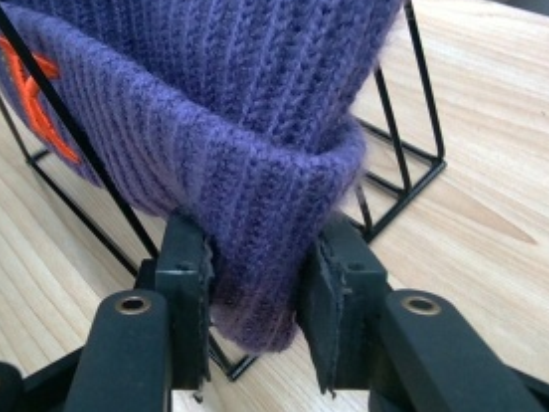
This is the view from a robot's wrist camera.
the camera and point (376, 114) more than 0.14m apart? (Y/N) Y
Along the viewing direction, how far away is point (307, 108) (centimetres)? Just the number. 7.2
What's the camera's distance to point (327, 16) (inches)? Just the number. 2.6
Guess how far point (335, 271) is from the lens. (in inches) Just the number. 3.1
